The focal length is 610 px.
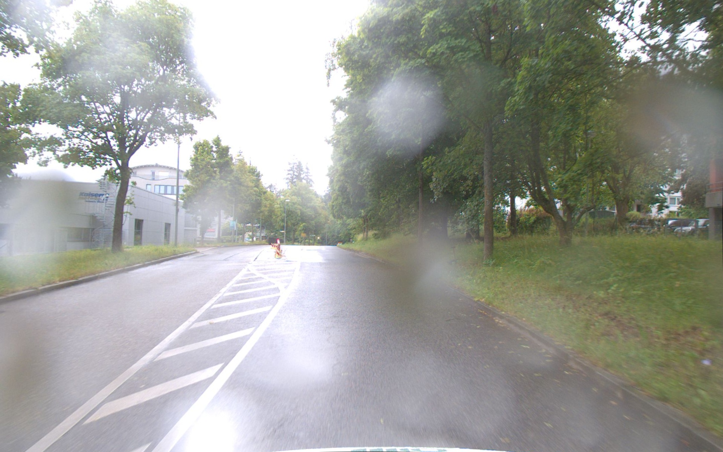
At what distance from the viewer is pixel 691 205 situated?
59.3 metres

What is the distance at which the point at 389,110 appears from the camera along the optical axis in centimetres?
2070

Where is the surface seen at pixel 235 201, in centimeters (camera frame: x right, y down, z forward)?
(-1432, -216, 6623)

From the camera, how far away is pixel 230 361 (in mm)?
6546

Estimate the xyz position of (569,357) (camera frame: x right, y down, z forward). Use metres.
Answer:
(2.32, 1.47, 6.98)

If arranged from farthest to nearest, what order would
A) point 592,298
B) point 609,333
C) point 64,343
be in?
point 592,298, point 64,343, point 609,333

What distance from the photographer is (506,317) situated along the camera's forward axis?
982 cm

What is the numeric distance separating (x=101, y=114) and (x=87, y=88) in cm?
206

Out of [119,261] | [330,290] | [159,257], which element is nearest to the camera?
[330,290]

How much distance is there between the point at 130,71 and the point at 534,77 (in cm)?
1514

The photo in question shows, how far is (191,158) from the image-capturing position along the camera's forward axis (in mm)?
56746

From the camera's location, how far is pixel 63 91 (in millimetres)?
22086

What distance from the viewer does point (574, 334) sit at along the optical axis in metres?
7.48

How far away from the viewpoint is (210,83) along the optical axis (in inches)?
956

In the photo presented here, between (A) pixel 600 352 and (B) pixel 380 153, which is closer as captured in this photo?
(A) pixel 600 352

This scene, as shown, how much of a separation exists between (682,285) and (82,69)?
20.9 meters

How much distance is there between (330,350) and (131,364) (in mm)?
2209

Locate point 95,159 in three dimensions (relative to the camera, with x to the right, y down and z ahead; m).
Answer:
(-11.68, -2.58, 26.05)

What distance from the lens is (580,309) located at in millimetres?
9817

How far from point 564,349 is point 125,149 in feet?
67.8

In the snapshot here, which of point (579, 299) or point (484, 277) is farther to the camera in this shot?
point (484, 277)

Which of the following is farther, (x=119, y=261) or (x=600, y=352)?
(x=119, y=261)

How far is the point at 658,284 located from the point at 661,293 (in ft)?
3.95
